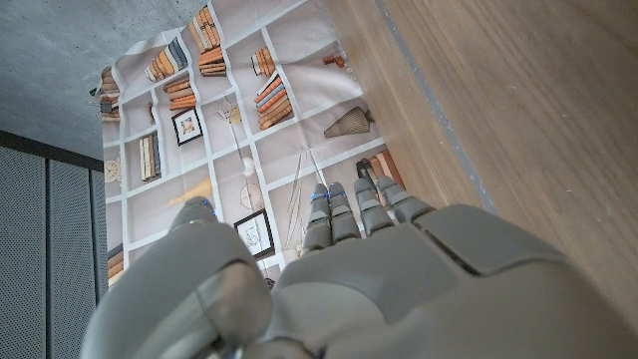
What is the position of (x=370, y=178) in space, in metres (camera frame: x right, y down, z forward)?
(0.138, -0.017, 0.548)

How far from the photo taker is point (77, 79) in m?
0.956

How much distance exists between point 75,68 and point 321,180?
1.154 metres

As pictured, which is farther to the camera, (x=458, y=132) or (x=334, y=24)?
(x=334, y=24)

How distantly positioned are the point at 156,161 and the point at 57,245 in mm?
890

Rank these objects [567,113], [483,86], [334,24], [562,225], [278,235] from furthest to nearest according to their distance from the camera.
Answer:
1. [334,24]
2. [278,235]
3. [483,86]
4. [562,225]
5. [567,113]

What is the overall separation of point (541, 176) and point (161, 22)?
47.38 inches

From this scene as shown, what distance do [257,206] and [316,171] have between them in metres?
0.179

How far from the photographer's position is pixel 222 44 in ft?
2.555

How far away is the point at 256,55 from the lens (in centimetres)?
72.7

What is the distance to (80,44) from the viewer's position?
855 mm

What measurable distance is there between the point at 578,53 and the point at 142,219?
87.1cm

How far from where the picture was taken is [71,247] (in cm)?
111.6

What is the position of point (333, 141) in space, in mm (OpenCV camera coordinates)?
(51, -109, 591)

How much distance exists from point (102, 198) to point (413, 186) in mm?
1701

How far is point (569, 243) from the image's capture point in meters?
0.175

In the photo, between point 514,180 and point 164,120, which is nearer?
point 514,180

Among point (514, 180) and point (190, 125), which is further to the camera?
point (190, 125)

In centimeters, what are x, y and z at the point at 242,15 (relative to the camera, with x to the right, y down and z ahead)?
(-24.9, -54.4, 77.3)

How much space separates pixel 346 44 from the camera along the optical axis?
58.5 cm

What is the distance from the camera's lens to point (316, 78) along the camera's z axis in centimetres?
64.2

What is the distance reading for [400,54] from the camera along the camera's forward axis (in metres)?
0.330

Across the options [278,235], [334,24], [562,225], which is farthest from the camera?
[334,24]
